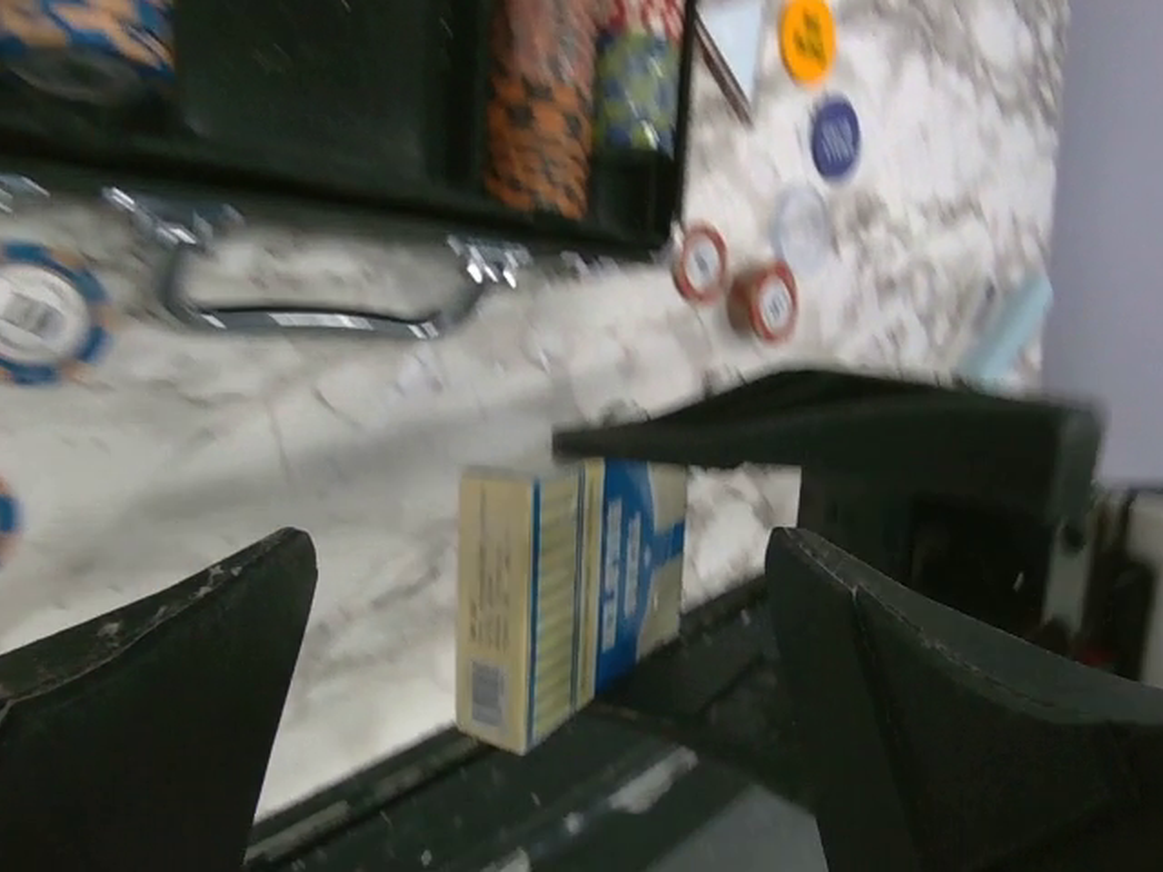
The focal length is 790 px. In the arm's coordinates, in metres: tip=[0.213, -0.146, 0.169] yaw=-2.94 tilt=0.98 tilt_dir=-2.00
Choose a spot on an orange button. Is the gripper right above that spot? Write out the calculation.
Orange button: pixel (796, 35)
Spot straight below the gripper: (248, 452)
Error right in the picture ≈ 0.296 m
Error up in the picture ≈ 0.200 m
Picture right, in the arm's axes = (cos(yaw), sin(yaw)) = (cos(-2.94), sin(-2.94)) = (-0.980, -0.200)
Picture up, in the arm's axes = (-sin(yaw), cos(yaw)) = (0.200, -0.980)
Move = error right * picture right + error up * picture up = 0.296 * (-0.980, -0.200) + 0.200 * (0.200, -0.980) = (-0.250, -0.255) m
Target = tip + move = (0.213, -0.146) + (-0.250, -0.255) = (-0.037, -0.401) m
Distance to move = sqrt((-0.250)^2 + (-0.255)^2) = 0.357 m
Lined up (within 0.02 m)? 0.357 >= 0.02, so no
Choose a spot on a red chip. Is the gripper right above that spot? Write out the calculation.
Red chip: pixel (764, 295)
Spot straight below the gripper: (248, 452)
Error right in the picture ≈ 0.256 m
Error up in the picture ≈ 0.059 m
Picture right, in the arm's axes = (cos(yaw), sin(yaw)) = (cos(-2.94), sin(-2.94)) = (-0.980, -0.200)
Picture up, in the arm's axes = (-sin(yaw), cos(yaw)) = (0.200, -0.980)
Move = error right * picture right + error up * picture up = 0.256 * (-0.980, -0.200) + 0.059 * (0.200, -0.980) = (-0.239, -0.109) m
Target = tip + move = (0.213, -0.146) + (-0.239, -0.109) = (-0.026, -0.255) m
Distance to move = sqrt((-0.239)^2 + (-0.109)^2) = 0.263 m
Lined up (within 0.02 m)? 0.263 >= 0.02, so no
